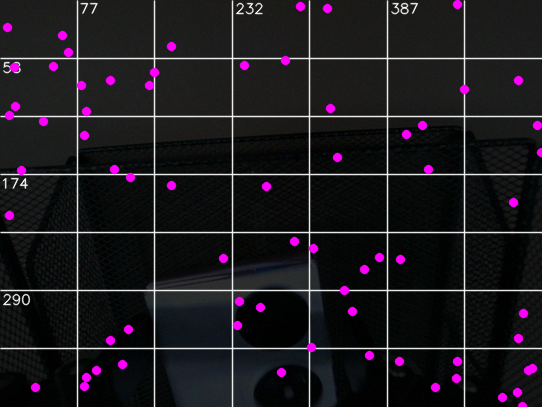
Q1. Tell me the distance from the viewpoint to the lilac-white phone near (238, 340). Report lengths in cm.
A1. 14 cm.

